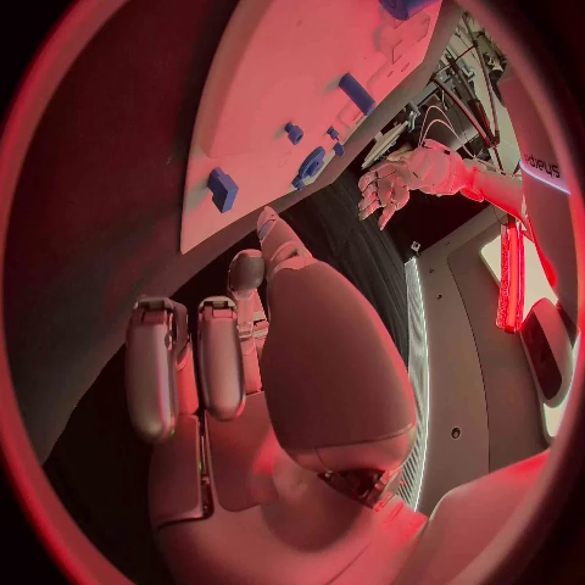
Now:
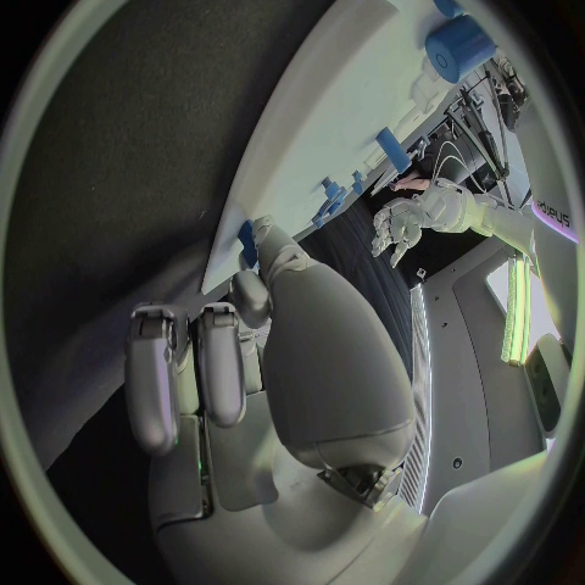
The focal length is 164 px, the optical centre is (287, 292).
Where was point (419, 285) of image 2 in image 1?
[414, 259]
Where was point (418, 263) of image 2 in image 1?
[412, 237]
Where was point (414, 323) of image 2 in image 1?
[410, 297]
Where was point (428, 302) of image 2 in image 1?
[423, 275]
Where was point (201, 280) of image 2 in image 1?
[178, 239]
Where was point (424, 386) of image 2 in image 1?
[420, 362]
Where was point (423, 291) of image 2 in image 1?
[418, 265]
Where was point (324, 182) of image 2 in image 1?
[287, 126]
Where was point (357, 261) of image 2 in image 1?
[349, 234]
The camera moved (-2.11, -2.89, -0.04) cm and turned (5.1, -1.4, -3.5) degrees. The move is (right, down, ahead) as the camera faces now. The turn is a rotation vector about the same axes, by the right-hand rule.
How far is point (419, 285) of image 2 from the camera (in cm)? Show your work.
Same point in image 1: (414, 259)
Lens distortion: too large to triangulate
Depth: about 263.2 cm
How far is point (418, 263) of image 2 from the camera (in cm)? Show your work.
Same point in image 1: (412, 237)
Lens distortion: too large to triangulate
Depth: about 262.6 cm
